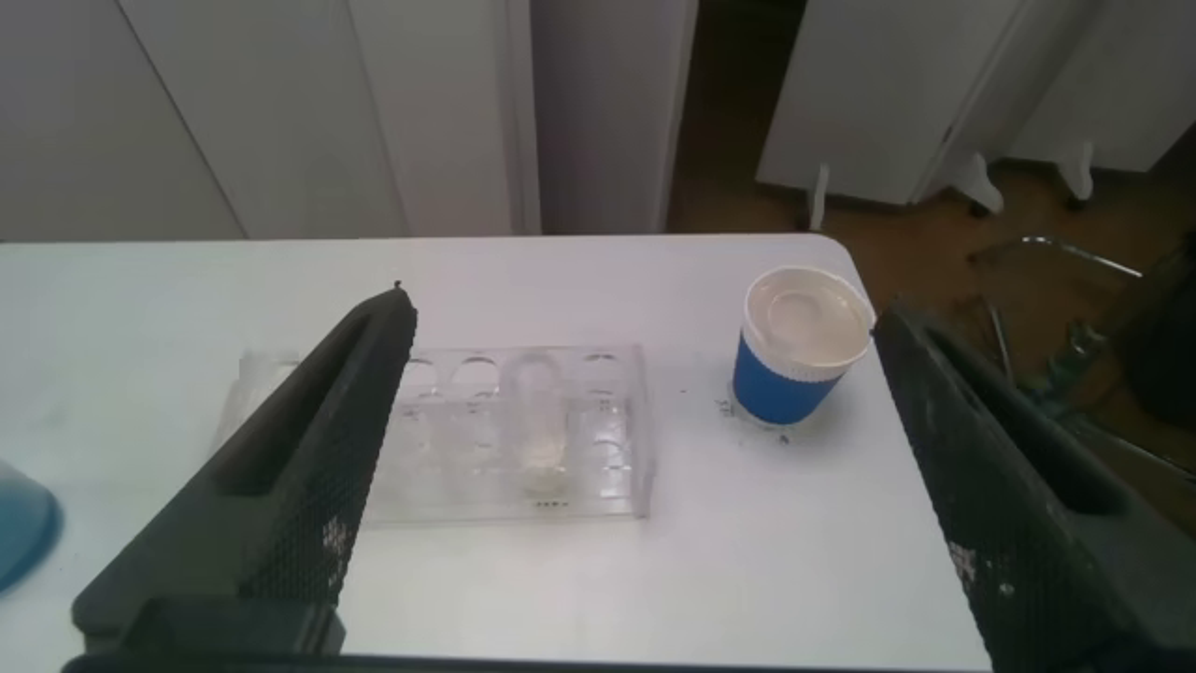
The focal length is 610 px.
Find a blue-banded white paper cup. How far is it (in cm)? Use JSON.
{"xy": [808, 315], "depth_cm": 35.5}
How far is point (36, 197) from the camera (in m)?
1.143
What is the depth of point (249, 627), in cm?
6.1
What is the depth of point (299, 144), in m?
1.247
